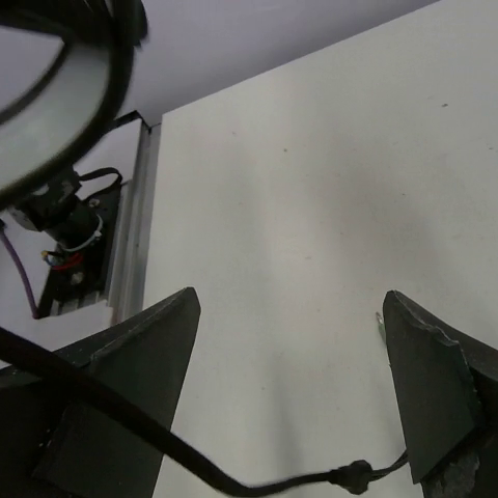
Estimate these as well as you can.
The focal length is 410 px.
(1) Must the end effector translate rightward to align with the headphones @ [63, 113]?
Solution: no
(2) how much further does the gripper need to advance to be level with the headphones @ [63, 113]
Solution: 5.0 centimeters
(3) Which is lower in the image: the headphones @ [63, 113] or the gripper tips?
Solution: the gripper tips
